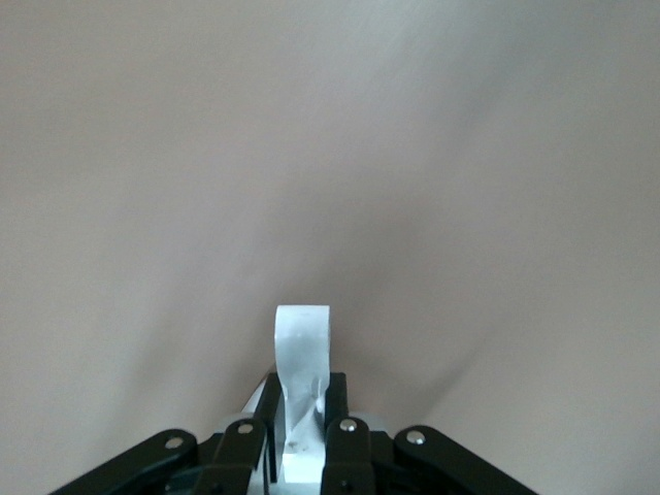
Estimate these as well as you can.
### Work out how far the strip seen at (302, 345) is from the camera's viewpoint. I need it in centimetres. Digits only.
15.0

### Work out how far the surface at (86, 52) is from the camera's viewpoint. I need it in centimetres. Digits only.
32.0

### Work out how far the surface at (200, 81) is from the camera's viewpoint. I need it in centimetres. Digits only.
32.2

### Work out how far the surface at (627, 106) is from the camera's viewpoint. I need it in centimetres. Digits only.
30.6

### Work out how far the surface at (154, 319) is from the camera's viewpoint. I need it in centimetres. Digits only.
39.1

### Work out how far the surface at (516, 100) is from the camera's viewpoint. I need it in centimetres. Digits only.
31.0

